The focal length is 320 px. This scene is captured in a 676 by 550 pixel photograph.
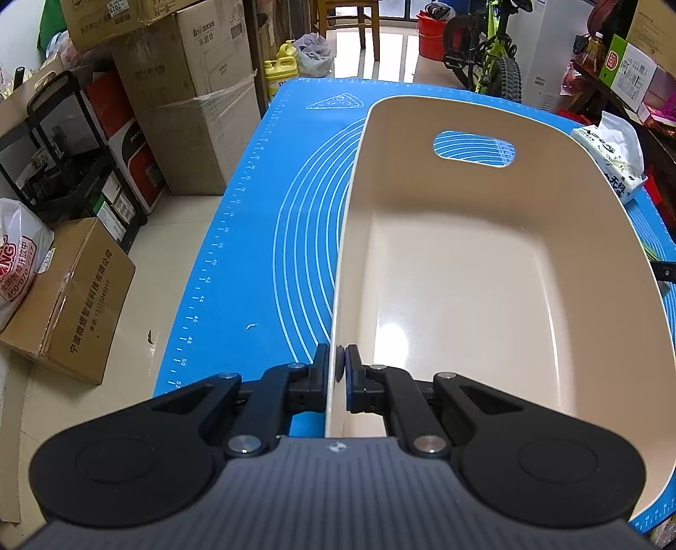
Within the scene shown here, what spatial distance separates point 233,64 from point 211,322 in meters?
0.889

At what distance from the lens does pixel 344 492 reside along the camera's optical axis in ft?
0.150

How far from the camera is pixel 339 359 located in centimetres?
11.8

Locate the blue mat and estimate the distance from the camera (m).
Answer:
[262,237], 0.292 m

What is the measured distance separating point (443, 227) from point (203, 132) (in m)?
0.759

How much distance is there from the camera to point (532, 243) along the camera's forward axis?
0.275 metres

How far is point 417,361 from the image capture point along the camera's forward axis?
0.222 m

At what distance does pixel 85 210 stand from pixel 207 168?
39.9 cm

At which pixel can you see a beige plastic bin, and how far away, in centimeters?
[465, 275], 25.8 centimeters

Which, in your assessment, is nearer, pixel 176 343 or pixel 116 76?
pixel 176 343

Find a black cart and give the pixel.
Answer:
(64,148)

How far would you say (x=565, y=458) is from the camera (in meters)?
0.045

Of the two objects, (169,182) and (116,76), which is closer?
(116,76)

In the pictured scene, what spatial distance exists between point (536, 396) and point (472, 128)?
22.7 cm

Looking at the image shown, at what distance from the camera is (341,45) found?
1807 mm

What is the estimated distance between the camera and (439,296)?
0.818 feet

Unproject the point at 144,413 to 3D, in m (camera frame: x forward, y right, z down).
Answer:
(0.060, -0.046, 0.033)

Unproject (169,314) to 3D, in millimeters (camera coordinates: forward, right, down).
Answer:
(742, -444, 99)

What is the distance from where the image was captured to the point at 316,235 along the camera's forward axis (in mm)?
292

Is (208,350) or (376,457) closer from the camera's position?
(376,457)
